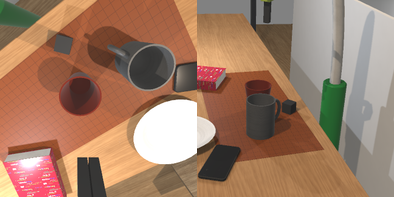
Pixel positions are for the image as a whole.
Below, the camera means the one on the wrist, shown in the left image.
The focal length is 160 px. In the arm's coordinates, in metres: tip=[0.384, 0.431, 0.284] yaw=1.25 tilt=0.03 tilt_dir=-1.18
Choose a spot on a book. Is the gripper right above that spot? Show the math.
Book: at (35, 173)
Spot straight below the gripper: (80, 74)
Gap right in the image ≈ -0.129 m
Gap up in the image ≈ -0.286 m
Image right, in the arm's axes = (cos(yaw), sin(yaw)) = (cos(1.25), sin(1.25)) = (0.315, 0.949)
Image up, in the arm's axes = (-sin(yaw), cos(yaw)) = (-0.949, 0.315)
Move = gap right * image right + gap up * image up = -0.129 * (0.315, 0.949) + (-0.286) * (-0.949, 0.315) = (0.231, -0.213) m
New position = tip + move = (0.384, 0.431) + (0.231, -0.213) = (0.615, 0.218) m
Distance to move = sqrt(0.231^2 + (-0.213)^2) = 0.314 m
Lined up (within 0.02 m)? 0.314 >= 0.02, so no
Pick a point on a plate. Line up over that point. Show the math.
Plate: at (172, 132)
Spot straight below the gripper: (80, 74)
Gap right in the image ≈ 0.255 m
Gap up in the image ≈ -0.162 m
Image right, in the arm's axes = (cos(yaw), sin(yaw)) = (cos(1.25), sin(1.25)) = (0.315, 0.949)
Image up, in the arm's axes = (-sin(yaw), cos(yaw)) = (-0.949, 0.315)
Move = gap right * image right + gap up * image up = 0.255 * (0.315, 0.949) + (-0.162) * (-0.949, 0.315) = (0.234, 0.191) m
New position = tip + move = (0.384, 0.431) + (0.234, 0.191) = (0.618, 0.622) m
Distance to move = sqrt(0.234^2 + 0.191^2) = 0.302 m
Lined up to begin with (within 0.02 m)? 0.302 >= 0.02, so no
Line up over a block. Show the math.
Block: at (63, 44)
Spot straight below the gripper: (80, 74)
Gap right in the image ≈ -0.038 m
Gap up in the image ≈ 0.071 m
Image right, in the arm's axes = (cos(yaw), sin(yaw)) = (cos(1.25), sin(1.25)) = (0.315, 0.949)
Image up, in the arm's axes = (-sin(yaw), cos(yaw)) = (-0.949, 0.315)
Move = gap right * image right + gap up * image up = -0.038 * (0.315, 0.949) + 0.071 * (-0.949, 0.315) = (-0.079, -0.014) m
New position = tip + move = (0.384, 0.431) + (-0.079, -0.014) = (0.305, 0.417) m
Distance to move = sqrt((-0.079)^2 + (-0.014)^2) = 0.080 m
Lined up to begin with (within 0.02 m)? 0.080 >= 0.02, so no
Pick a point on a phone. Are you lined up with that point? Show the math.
Phone: at (191, 76)
Spot straight below the gripper: (80, 74)
Gap right in the image ≈ 0.262 m
Gap up in the image ≈ -0.003 m
Image right, in the arm's axes = (cos(yaw), sin(yaw)) = (cos(1.25), sin(1.25)) = (0.315, 0.949)
Image up, in the arm's axes = (-sin(yaw), cos(yaw)) = (-0.949, 0.315)
Move = gap right * image right + gap up * image up = 0.262 * (0.315, 0.949) + (-0.003) * (-0.949, 0.315) = (0.085, 0.248) m
New position = tip + move = (0.384, 0.431) + (0.085, 0.248) = (0.469, 0.679) m
Distance to move = sqrt(0.085^2 + 0.248^2) = 0.262 m
Lined up (within 0.02 m)? 0.262 >= 0.02, so no
